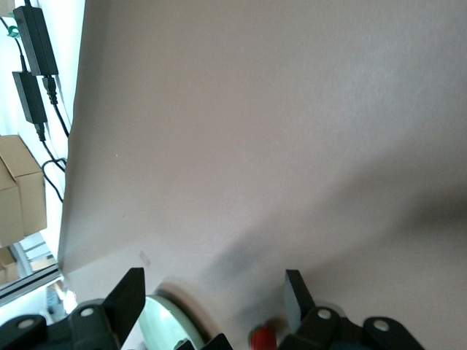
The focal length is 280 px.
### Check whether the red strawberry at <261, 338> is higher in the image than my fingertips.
No.

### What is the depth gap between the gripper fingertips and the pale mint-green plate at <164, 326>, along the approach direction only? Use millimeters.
Around 277 millimeters forward.

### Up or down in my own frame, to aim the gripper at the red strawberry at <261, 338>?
Move down.

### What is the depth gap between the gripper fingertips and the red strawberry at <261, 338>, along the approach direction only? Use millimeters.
Around 133 millimeters forward.

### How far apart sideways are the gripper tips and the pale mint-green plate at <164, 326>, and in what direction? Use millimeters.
Maybe 104 millimeters to the left.

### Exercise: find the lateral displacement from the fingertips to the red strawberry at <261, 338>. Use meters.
It's 0.041 meters to the right.

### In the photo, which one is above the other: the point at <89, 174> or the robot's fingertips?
The point at <89, 174> appears above the robot's fingertips in the photo.

